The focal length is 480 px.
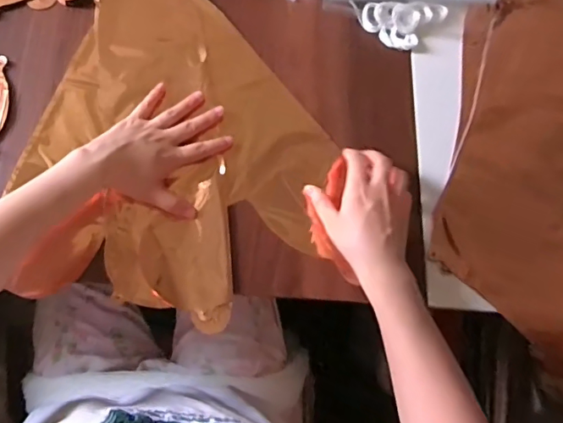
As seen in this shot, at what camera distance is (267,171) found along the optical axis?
0.53 metres

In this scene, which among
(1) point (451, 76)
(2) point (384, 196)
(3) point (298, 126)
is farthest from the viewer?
(1) point (451, 76)

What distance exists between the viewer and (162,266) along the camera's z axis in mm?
483

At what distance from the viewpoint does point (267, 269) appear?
49.8 cm

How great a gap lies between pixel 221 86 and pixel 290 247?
202 mm

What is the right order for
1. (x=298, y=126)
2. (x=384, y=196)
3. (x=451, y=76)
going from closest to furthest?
(x=384, y=196) < (x=298, y=126) < (x=451, y=76)

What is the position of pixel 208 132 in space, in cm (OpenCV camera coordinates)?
(-8.4, -9.0, 54.3)

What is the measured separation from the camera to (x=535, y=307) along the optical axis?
561 mm

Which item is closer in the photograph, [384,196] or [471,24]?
[384,196]

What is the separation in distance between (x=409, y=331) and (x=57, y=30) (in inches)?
19.68

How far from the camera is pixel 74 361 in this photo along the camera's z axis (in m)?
0.62

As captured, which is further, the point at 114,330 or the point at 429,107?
the point at 114,330

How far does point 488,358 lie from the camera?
74.5 cm

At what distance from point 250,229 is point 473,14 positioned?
1.271ft

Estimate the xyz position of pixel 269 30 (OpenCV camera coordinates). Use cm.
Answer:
(-1.6, -21.4, 56.9)

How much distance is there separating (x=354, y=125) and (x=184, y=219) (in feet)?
0.73

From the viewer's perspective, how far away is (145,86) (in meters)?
0.54

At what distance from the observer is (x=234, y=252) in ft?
1.66

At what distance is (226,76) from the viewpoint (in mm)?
551

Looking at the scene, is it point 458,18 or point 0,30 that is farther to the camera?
point 458,18

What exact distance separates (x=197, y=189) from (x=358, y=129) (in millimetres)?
198

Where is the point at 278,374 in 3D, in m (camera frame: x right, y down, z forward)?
(-0.007, 0.211, 0.647)

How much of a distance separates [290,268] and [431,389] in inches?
6.35
